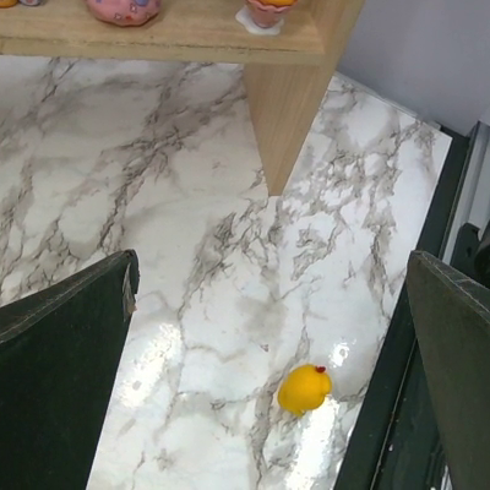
> I'm curious how wide the yellow toy is.
A) 3.8 centimetres B) 7.9 centimetres C) 16.3 centimetres D) 33.6 centimetres
A) 3.8 centimetres
> How much distance separates the camera from the yellow toy?
A) 24.6 centimetres B) 40.9 centimetres
B) 40.9 centimetres
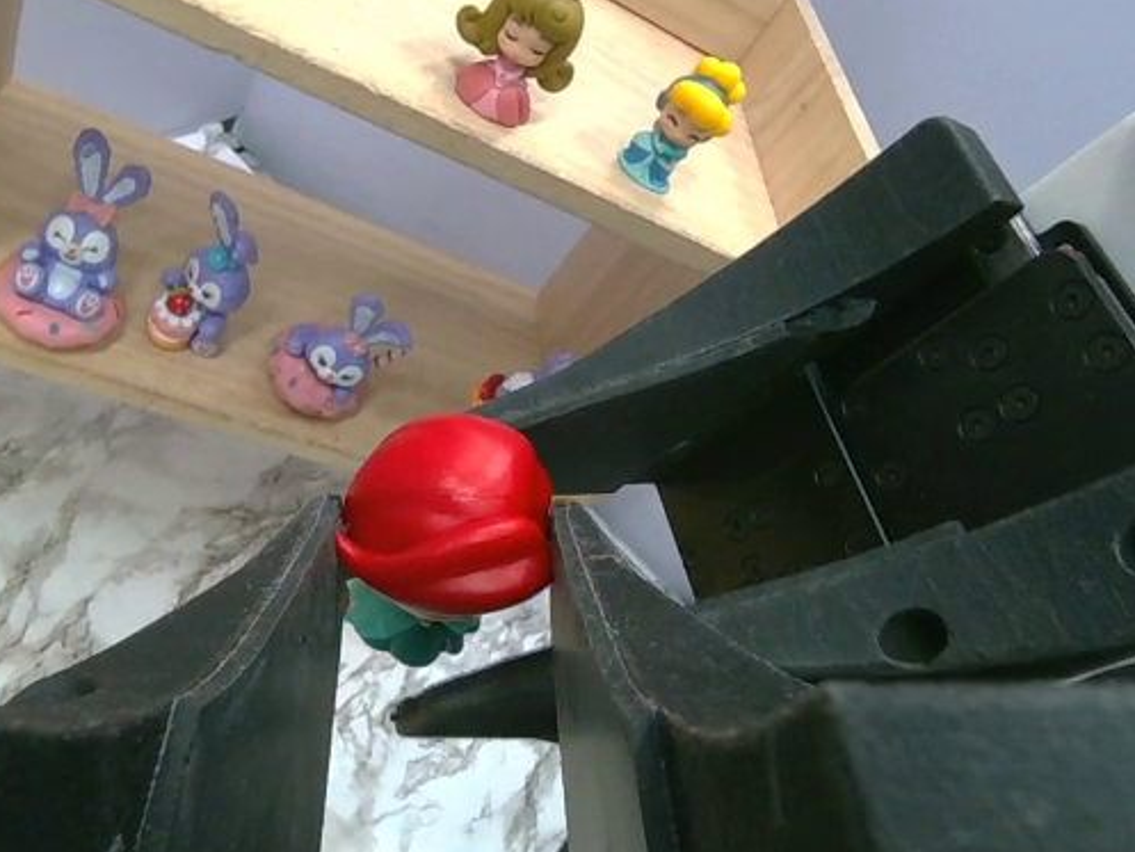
> I'm curious how wide the red toy located at <444, 533> is.
A) 6.1 centimetres B) 11.6 centimetres C) 3.2 centimetres
C) 3.2 centimetres
> How much distance separates the camera from the red toy located at <444, 533>?
A) 27.4 centimetres B) 13.1 centimetres
B) 13.1 centimetres
